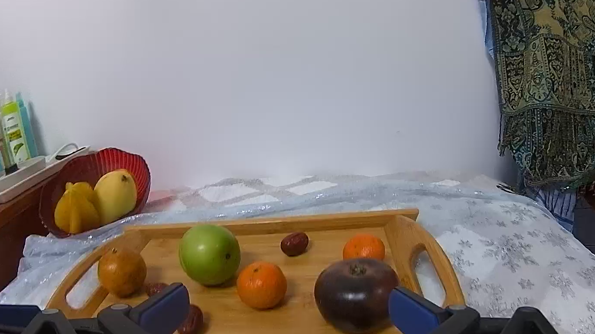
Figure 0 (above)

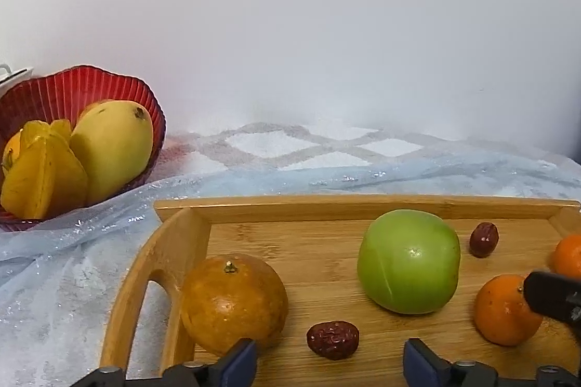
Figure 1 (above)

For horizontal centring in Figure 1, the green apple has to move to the left.
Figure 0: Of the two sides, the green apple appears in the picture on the left.
